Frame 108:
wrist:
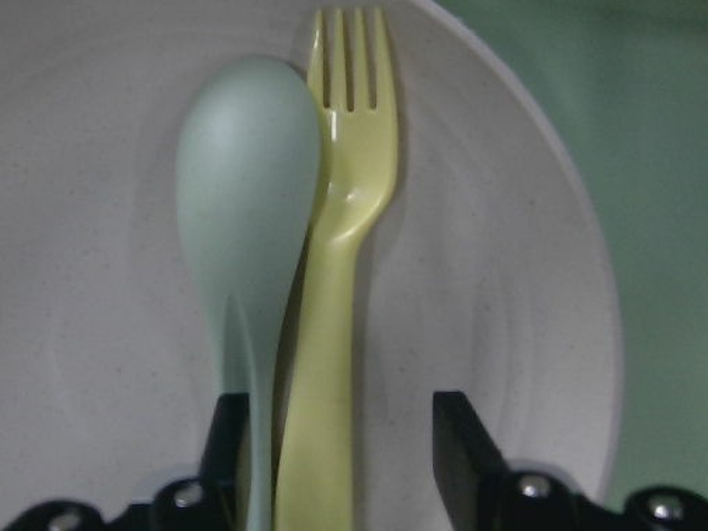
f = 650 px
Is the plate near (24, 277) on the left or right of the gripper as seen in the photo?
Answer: Left.
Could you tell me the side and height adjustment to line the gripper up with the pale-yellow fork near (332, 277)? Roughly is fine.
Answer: Left: 0 centimeters, then up: 4 centimeters.
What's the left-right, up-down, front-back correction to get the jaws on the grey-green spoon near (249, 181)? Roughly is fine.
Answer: Left: 2 centimeters, then up: 6 centimeters, then forward: 1 centimeter.
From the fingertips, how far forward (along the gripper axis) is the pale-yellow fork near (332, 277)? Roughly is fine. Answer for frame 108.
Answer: About 1 centimeter.
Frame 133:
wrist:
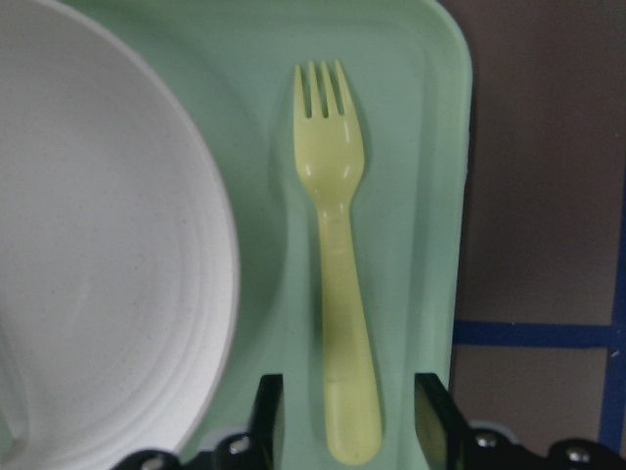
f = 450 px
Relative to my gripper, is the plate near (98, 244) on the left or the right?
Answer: Left.
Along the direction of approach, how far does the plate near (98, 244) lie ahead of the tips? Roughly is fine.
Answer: About 3 centimeters.
